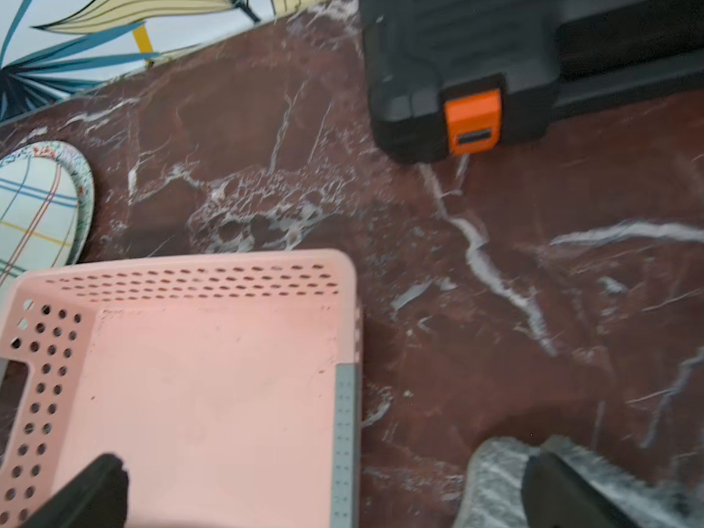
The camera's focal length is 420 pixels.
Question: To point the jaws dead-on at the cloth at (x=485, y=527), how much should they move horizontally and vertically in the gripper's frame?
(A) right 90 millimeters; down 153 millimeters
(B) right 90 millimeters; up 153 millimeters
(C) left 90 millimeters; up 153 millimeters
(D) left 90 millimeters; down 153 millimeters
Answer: (A)

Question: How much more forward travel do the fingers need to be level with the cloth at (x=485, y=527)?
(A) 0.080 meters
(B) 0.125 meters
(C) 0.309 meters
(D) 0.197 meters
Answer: (A)

